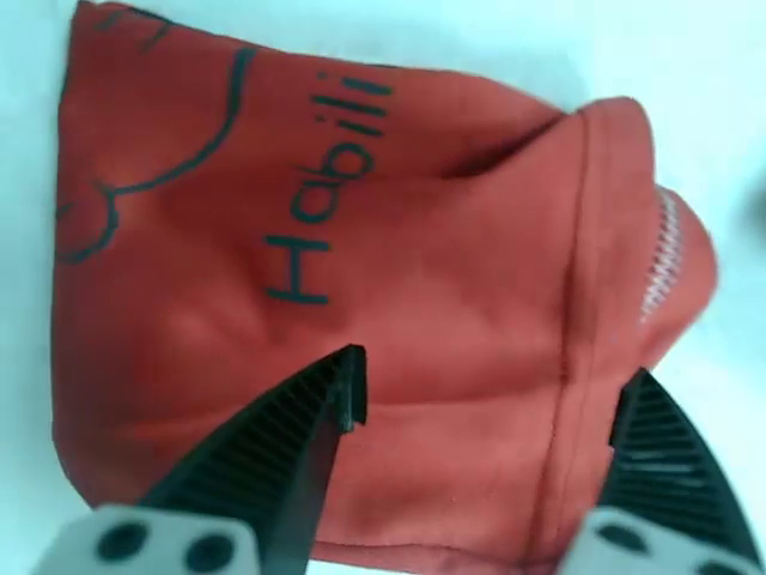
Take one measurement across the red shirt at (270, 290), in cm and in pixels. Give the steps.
Physical size ≈ 18.4 cm
Opposite edges: (56, 250), (656, 363)
Size in the image = √((656 - 56)² + (363 - 250)²) = 611 px
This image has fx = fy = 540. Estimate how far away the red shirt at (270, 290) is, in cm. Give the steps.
Distance = focal length · physical size / size in the image = 540 · 18.4 / 611 = 16.3 cm
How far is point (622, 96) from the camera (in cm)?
15.0
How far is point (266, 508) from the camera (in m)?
0.082
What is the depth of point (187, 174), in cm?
15.7
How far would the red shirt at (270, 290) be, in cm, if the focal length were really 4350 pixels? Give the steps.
Distance = focal length · physical size / size in the image = 4350 · 18.4 / 611 = 131.0 cm
